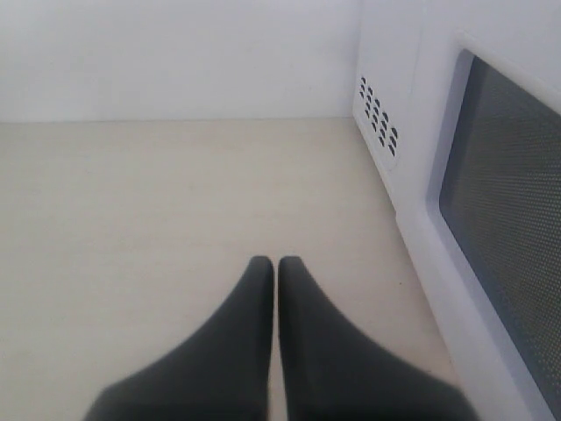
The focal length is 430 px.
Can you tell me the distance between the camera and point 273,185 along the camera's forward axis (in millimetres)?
527

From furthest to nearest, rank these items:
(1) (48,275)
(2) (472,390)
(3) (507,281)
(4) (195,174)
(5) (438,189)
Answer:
(4) (195,174), (1) (48,275), (5) (438,189), (2) (472,390), (3) (507,281)

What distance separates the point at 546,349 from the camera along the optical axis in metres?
0.227

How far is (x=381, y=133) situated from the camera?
503 mm

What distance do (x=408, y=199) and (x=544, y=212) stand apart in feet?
0.612

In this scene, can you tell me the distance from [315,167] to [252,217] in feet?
0.448

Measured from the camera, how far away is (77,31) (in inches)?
23.34

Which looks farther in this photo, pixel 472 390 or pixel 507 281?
pixel 472 390

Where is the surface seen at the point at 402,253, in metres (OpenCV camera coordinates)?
(0.120, 0.060, 0.420)

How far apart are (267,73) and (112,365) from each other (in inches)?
17.99

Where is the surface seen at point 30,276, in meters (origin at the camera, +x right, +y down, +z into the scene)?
(-0.227, 0.078, 0.398)

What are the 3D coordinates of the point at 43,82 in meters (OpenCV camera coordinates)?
(-0.341, -0.158, 0.631)

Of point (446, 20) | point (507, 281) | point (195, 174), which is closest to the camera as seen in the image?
point (507, 281)

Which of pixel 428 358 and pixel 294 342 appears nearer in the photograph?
pixel 294 342

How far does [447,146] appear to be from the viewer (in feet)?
1.106

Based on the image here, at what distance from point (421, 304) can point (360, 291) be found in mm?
50

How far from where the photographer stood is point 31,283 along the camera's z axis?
390 mm

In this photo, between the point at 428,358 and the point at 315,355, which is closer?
the point at 315,355

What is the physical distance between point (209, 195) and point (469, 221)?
298 mm

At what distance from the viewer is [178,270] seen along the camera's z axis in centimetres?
40.3

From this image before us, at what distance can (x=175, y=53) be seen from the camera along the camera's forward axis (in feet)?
2.032

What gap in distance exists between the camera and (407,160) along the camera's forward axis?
414 millimetres

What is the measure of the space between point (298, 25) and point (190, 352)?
59.7cm
